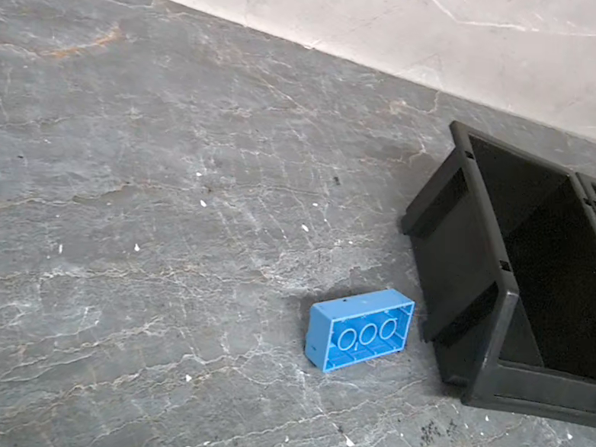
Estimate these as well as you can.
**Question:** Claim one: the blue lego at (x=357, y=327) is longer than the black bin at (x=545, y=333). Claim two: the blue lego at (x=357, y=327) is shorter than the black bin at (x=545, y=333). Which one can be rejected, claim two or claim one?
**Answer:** claim one

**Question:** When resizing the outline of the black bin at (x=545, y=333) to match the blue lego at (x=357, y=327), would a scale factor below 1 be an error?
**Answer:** no

